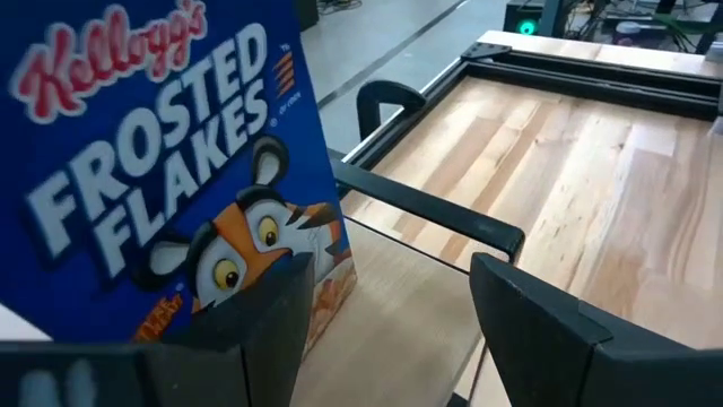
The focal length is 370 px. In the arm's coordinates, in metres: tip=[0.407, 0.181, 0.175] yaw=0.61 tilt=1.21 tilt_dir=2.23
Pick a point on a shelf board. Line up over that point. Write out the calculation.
Shelf board: pixel (394, 282)
Spot straight below the gripper: (403, 330)
Offset right in the image ≈ -0.001 m
Offset up in the image ≈ 0.021 m
Image right, in the arm's axes = (cos(yaw), sin(yaw)) = (cos(0.61), sin(0.61)) = (0.820, 0.573)
Image up, in the arm's axes = (-sin(yaw), cos(yaw)) = (-0.573, 0.820)
Move = offset right × image right + offset up × image up = -0.001 × (0.820, 0.573) + 0.021 × (-0.573, 0.820) = (-0.013, 0.017) m
Goal = tip + move = (0.407, 0.181) + (-0.013, 0.017) = (0.394, 0.198) m
Length of the move = √((-0.013)² + 0.017²) = 0.021 m
Already lined up (within 0.02 m)? 0.021 ≥ 0.02, so no
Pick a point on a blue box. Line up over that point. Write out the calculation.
Blue box: pixel (170, 170)
Spot straight below the gripper: (403, 330)
Offset right in the image ≈ -0.038 m
Offset up in the image ≈ -0.017 m (as if seen from straight overhead; perspective puts the point's pixel above the landing spot)
Image right, in the arm's axes = (cos(yaw), sin(yaw)) = (cos(0.61), sin(0.61)) = (0.820, 0.573)
Image up, in the arm's axes = (-sin(yaw), cos(yaw)) = (-0.573, 0.820)
Move = offset right × image right + offset up × image up = -0.038 × (0.820, 0.573) + (-0.017) × (-0.573, 0.820) = (-0.021, -0.036) m
Goal = tip + move = (0.407, 0.181) + (-0.021, -0.036) = (0.386, 0.145) m
Length of the move = √((-0.021)² + (-0.036)²) = 0.042 m
Already lined up (within 0.02 m)? 0.042 ≥ 0.02, so no
